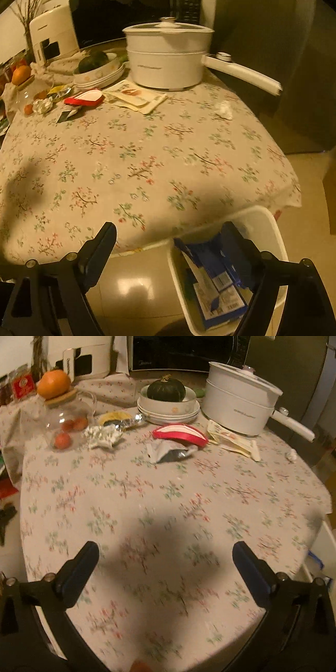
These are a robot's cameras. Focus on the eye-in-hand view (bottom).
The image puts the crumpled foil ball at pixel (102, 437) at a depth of 0.277 metres.
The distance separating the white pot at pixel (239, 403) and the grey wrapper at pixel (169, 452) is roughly 0.239 metres.
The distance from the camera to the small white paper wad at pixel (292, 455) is 0.354 metres.
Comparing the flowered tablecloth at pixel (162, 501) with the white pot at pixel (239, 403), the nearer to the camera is the flowered tablecloth.
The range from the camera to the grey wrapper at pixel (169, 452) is 0.293 metres.
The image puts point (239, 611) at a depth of 0.169 metres.
